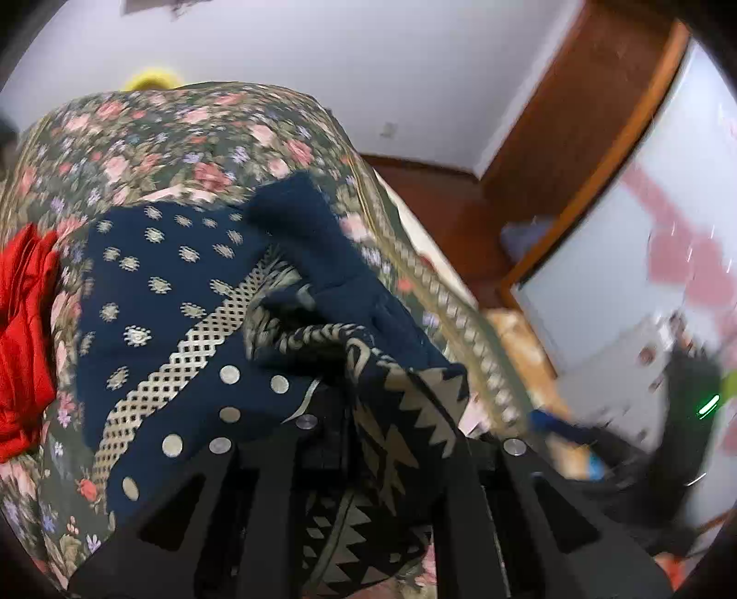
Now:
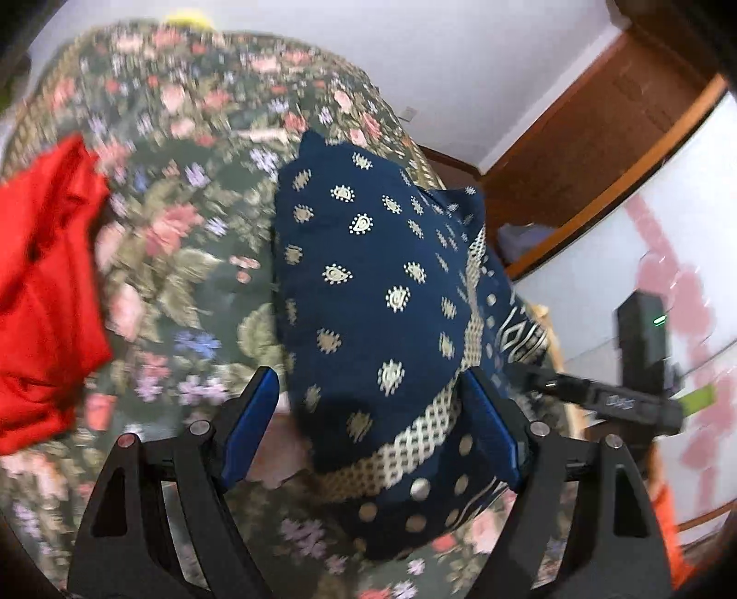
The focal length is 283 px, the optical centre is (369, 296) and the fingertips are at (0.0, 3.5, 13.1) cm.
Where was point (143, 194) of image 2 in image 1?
[78, 265]
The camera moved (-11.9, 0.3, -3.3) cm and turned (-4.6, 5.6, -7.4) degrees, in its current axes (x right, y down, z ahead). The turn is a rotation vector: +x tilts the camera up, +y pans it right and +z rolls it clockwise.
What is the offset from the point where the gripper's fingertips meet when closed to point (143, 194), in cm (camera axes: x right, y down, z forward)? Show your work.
Same point in image 1: (78, 265)
Lens distortion: too large to triangulate
Depth ≈ 17.2 cm
Right of the camera ≈ -19.4 cm
Down from the camera ≈ -8.8 cm
Offset = (right, down, depth) - fingertips = (-19.4, -8.8, 17.2) - (0.0, 3.5, 13.1) = (-19.4, -12.3, 4.1) cm
Would closing now pinch that exact spot? no
